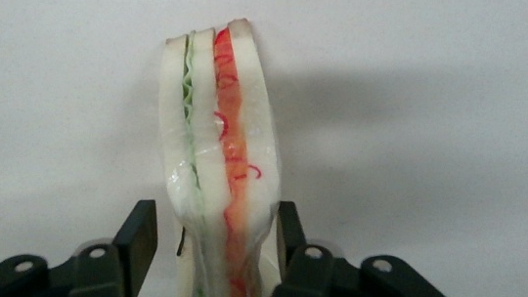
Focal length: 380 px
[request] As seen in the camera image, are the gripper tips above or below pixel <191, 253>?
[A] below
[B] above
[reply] B
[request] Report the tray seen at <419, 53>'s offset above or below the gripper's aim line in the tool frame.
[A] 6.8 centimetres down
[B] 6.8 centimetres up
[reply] B
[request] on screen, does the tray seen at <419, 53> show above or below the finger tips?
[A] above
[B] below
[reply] A
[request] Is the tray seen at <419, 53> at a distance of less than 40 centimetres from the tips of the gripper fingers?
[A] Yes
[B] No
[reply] A
